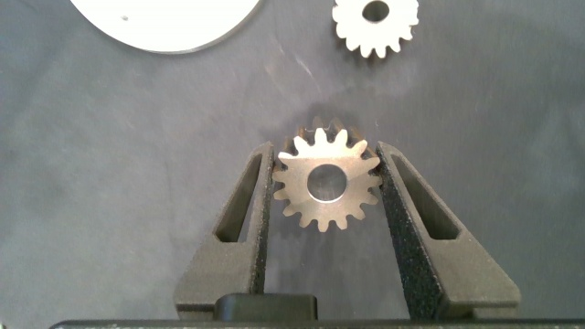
[request] Tell me the distance from the camera to the disc near x=174, y=22. [mm] Use a full sentence.
[reply] The distance from the camera to the disc near x=174, y=22 is 173 millimeters.
[request] I want to know how far the spot at x=57, y=149 is from the camera. [mm] Use a full sentence.
[reply] The spot at x=57, y=149 is at a depth of 197 millimeters.
[request] depth from camera for the spot at x=70, y=201
[mm] Use a full sentence.
[reply] The estimated depth of the spot at x=70, y=201 from the camera is 202 millimeters.
[request] How much distance separates the camera from the spot at x=447, y=109? [mm] Use a full sentence.
[reply] The distance between the camera and the spot at x=447, y=109 comes out to 173 millimeters.
[request] Please tell me the depth of the spot at x=139, y=51 as seen from the camera. [mm] Use a full sentence.
[reply] The spot at x=139, y=51 sits 184 millimeters from the camera.
[request] what depth is the spot at x=330, y=83 at
[mm] Use a full sentence.
[reply] The photo places the spot at x=330, y=83 at a depth of 177 millimeters.
[request] Estimate the camera's range to the spot at x=10, y=165. [mm] Use a full sentence.
[reply] The photo places the spot at x=10, y=165 at a depth of 201 millimeters.
